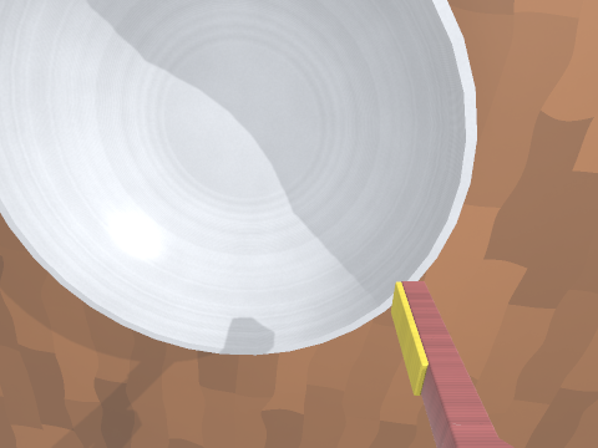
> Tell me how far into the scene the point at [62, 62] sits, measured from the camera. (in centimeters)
14.6 cm.
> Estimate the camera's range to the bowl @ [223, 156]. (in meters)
0.176 m.
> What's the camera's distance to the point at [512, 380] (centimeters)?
22.7 cm.
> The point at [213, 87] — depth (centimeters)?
16.3 cm.
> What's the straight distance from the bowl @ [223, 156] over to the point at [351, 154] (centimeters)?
5.3 cm.
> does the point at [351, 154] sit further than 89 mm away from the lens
Yes.
